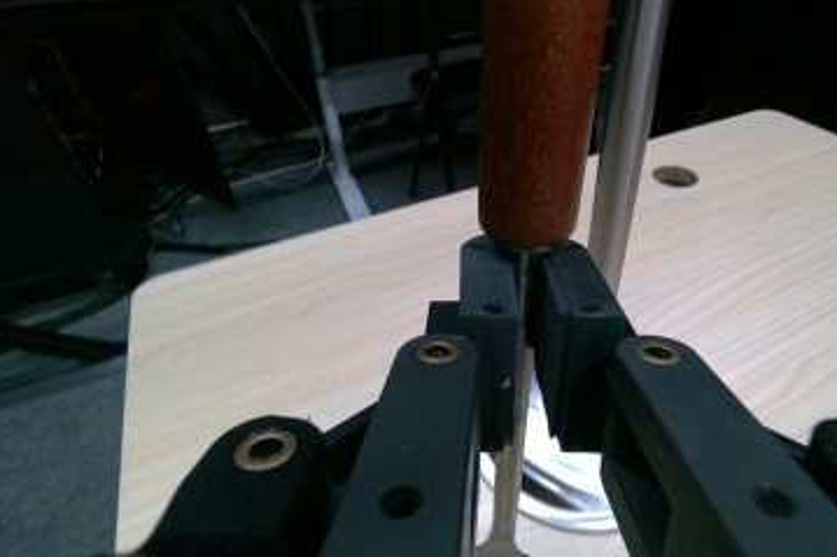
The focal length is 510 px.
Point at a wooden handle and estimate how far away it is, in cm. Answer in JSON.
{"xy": [544, 31], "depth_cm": 7.8}
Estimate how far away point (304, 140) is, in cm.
222.3
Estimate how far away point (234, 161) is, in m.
2.086
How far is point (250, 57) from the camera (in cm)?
194.1
